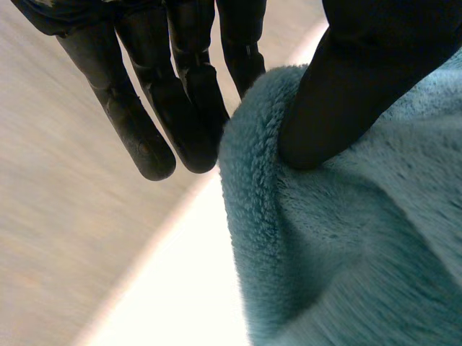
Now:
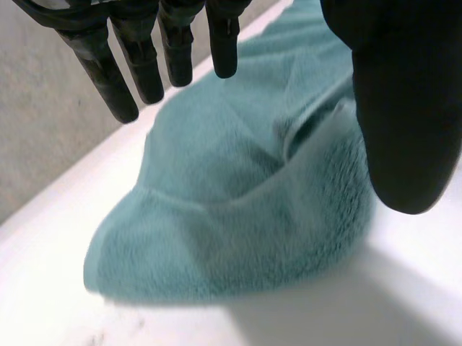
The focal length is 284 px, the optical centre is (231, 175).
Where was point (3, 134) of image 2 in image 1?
[17, 319]
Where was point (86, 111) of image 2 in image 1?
[112, 258]
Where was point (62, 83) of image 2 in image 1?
[81, 235]
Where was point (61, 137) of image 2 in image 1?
[88, 299]
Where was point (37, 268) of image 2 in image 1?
out of view
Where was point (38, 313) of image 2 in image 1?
out of view
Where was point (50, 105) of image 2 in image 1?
[71, 265]
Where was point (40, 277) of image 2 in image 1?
out of view
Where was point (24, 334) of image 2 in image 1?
out of view
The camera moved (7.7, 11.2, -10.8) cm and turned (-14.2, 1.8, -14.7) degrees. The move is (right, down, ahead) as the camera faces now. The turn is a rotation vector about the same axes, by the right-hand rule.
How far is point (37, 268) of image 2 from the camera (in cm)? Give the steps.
Match in image 1: out of view, so can't triangulate
Depth ≈ 37.6 cm
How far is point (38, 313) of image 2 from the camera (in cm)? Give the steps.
Match in image 1: out of view, so can't triangulate
Depth ≈ 29.8 cm
